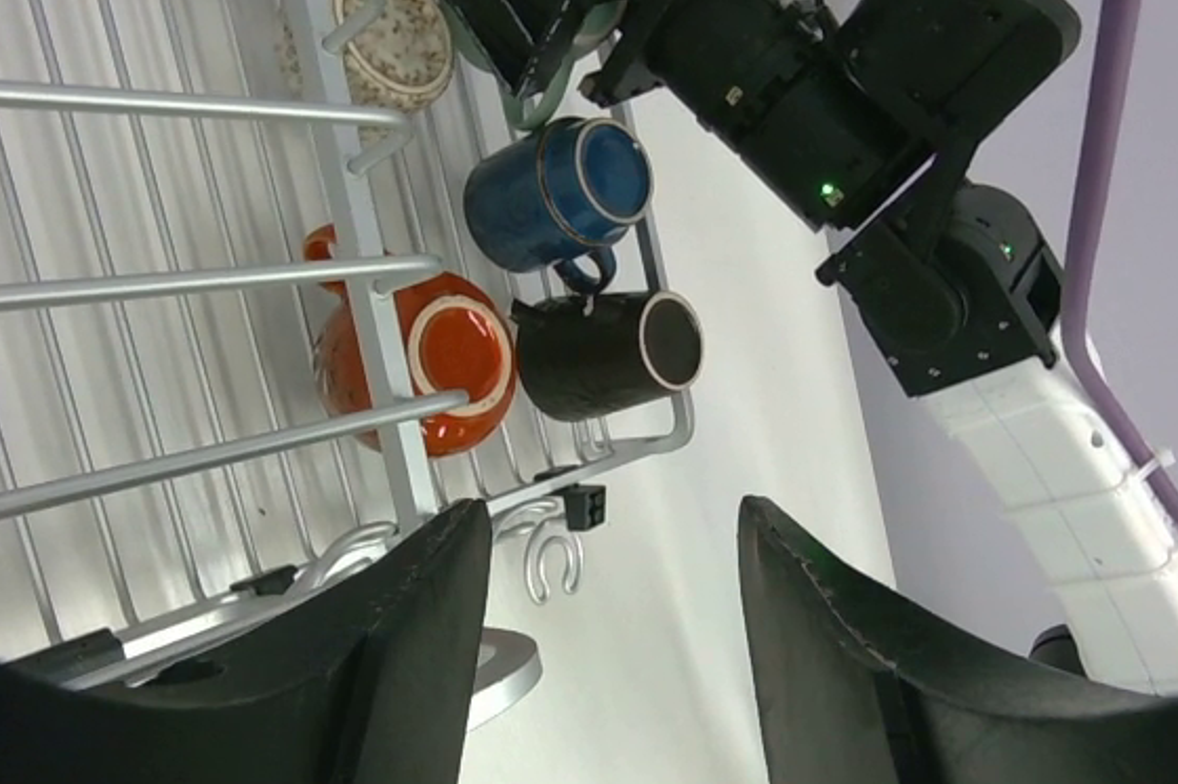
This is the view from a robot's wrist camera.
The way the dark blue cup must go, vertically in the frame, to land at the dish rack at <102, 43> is up.
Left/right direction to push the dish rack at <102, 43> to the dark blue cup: right.
